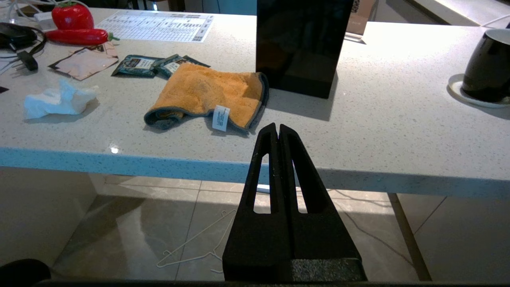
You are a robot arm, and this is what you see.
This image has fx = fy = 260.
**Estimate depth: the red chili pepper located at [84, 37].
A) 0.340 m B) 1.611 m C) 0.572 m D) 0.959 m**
C

